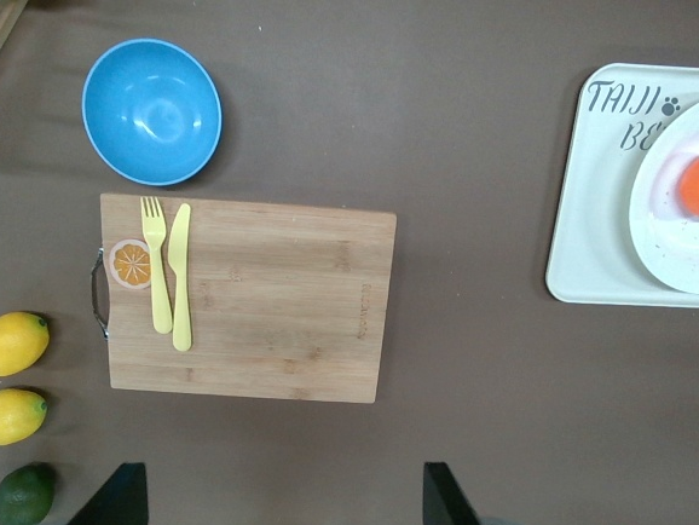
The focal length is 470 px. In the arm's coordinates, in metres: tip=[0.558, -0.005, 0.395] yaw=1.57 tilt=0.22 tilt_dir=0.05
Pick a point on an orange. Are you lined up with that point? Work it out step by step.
Orange: pixel (131, 259)
Where the gripper would land: (302, 246)
Gap right in the image ~ -0.193 m
Gap up in the image ~ -0.010 m
Image right, in the arm's axes = (cos(yaw), sin(yaw)) = (cos(1.57), sin(1.57)) = (0.001, 1.000)
Image up, in the arm's axes = (-sin(yaw), cos(yaw)) = (-1.000, 0.001)
Move = gap right * image right + gap up * image up = -0.193 * (0.001, 1.000) + (-0.010) * (-1.000, 0.001) = (0.010, -0.193) m
Goal = tip + move = (0.558, -0.005) + (0.010, -0.193) = (0.568, -0.198) m
Length of the move = sqrt(0.010**2 + (-0.193)**2) = 0.193 m
Lined up (within 0.02 m)? 0.193 >= 0.02, so no
